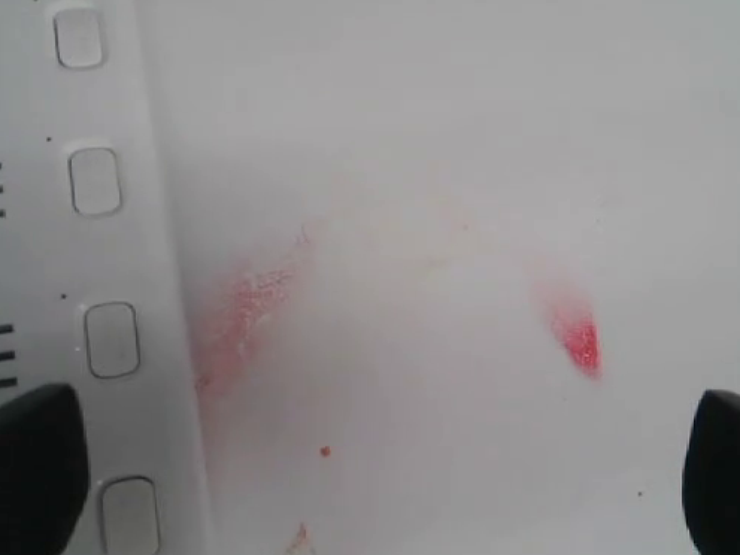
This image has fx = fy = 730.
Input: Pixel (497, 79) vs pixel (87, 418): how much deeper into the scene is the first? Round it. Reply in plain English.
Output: Looks like 8 cm.
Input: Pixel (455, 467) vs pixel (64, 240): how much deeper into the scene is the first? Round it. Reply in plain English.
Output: Looks like 3 cm.
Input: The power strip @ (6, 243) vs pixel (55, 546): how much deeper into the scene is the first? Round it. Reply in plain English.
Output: Looks like 7 cm.
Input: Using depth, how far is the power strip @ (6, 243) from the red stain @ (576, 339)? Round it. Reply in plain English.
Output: ~16 cm
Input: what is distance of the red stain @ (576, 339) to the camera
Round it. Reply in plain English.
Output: About 23 cm from the camera.
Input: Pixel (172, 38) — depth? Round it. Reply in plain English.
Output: Estimated at 24 cm.
